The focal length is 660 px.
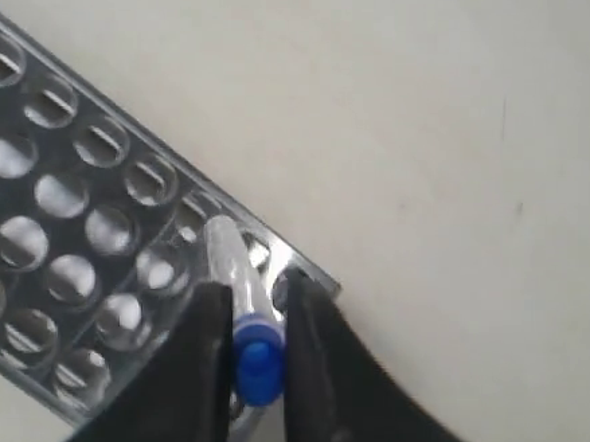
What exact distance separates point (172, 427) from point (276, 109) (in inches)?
12.74

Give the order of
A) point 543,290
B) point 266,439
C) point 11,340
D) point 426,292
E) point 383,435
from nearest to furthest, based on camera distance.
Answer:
1. point 383,435
2. point 11,340
3. point 266,439
4. point 426,292
5. point 543,290

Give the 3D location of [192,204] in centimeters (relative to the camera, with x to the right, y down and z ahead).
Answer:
(-4.4, -0.7, 28.1)

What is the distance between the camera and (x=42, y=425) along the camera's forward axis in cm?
33.9

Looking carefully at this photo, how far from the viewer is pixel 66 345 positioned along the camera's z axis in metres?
0.266

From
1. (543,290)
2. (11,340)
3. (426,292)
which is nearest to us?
(11,340)

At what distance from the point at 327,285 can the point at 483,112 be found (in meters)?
0.197

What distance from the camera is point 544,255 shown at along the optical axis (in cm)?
44.2

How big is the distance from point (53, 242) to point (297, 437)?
189 mm

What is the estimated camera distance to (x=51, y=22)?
1.127ft

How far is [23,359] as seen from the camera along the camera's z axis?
26.1 cm

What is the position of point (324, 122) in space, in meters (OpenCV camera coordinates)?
(0.018, -0.059, 0.396)

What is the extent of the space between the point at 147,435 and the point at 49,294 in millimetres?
210

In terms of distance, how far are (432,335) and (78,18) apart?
0.904ft

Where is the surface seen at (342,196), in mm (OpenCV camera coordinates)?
(28, -15, 398)

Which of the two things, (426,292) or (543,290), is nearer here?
(426,292)

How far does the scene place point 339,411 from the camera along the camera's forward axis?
80mm

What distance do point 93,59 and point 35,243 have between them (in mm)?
129

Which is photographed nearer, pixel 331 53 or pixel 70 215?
pixel 70 215

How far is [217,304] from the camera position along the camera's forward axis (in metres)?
0.106

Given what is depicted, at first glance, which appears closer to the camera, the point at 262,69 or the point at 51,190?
the point at 51,190

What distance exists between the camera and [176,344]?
9.4 centimetres

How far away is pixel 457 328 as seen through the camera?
42.0cm
